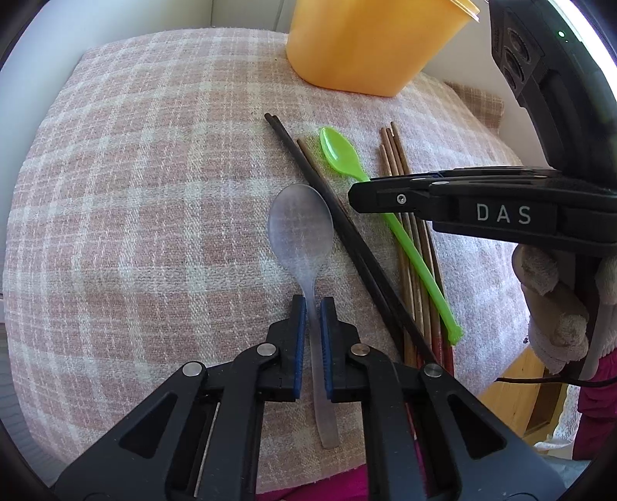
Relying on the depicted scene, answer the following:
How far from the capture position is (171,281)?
0.351ft

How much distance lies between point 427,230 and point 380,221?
0.035 m

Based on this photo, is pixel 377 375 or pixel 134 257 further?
pixel 134 257

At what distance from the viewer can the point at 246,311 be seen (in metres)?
0.117

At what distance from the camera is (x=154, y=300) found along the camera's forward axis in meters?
0.101

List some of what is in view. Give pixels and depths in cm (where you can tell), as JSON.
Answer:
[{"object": "cloth-covered bench", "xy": [116, 193], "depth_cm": 10.5}, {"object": "slim spoon", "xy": [386, 216]}, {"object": "tub", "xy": [370, 46], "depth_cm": 14.5}, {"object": "broad spoon", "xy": [301, 231], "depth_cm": 13.1}]

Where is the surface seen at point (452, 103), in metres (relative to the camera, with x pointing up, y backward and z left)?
(0.221, -0.274, -0.225)

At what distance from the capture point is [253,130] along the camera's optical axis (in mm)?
145

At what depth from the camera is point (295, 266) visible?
126 millimetres

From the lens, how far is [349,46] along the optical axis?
0.145 metres

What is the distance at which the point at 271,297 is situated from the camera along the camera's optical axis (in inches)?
4.84

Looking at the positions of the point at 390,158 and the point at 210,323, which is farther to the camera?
the point at 390,158

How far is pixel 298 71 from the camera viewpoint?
171 mm

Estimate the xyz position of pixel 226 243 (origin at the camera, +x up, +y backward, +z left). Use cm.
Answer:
(0.0, -12.2, 4.4)

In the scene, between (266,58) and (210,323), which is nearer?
(210,323)

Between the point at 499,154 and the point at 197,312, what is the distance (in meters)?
0.453

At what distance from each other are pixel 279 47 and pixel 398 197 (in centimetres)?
20.3

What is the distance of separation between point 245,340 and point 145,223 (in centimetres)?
8.4
